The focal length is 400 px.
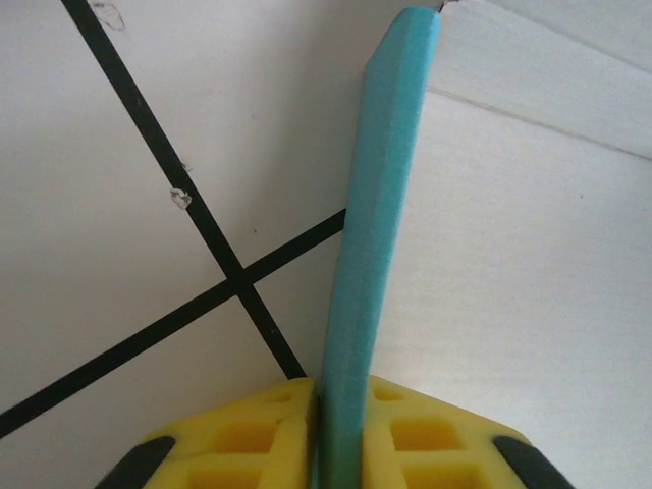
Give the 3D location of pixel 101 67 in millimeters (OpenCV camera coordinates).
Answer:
(-41, -33, 74)

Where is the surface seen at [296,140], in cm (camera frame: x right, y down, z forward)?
(-0.6, -2.3, 8.8)

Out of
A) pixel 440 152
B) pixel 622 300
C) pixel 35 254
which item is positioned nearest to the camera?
pixel 35 254

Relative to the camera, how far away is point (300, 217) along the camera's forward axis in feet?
0.295

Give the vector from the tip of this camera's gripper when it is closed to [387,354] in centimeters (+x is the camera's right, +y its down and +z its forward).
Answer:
(1.4, -0.8, 0.6)

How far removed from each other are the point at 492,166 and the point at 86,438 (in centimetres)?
11.3

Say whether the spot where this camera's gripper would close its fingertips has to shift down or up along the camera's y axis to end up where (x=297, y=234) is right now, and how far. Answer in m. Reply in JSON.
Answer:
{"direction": "up", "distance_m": 0.037}

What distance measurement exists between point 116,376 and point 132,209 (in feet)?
0.108

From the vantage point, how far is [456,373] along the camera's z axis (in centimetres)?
10.8

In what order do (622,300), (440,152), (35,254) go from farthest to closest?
1. (622,300)
2. (440,152)
3. (35,254)

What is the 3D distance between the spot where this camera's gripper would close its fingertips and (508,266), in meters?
0.061

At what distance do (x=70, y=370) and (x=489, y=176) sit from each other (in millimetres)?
107

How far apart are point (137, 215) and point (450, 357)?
8.4cm

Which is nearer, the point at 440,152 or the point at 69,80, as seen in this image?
the point at 69,80

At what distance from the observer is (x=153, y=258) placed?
0.080m

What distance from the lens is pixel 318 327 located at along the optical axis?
93 mm

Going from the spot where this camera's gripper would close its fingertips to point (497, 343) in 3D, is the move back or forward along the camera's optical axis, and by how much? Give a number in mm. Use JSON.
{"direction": "forward", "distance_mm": 19}

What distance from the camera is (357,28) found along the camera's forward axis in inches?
3.62

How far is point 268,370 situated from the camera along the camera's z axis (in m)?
0.089

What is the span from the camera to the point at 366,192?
0.074m

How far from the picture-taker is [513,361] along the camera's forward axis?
11.5cm

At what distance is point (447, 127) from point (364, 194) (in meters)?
0.041

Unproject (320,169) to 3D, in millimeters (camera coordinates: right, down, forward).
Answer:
(-1, -17, 91)

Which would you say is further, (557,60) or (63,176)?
(557,60)

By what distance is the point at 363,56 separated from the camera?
93mm

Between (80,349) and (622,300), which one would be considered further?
(622,300)

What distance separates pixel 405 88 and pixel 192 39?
0.149 feet
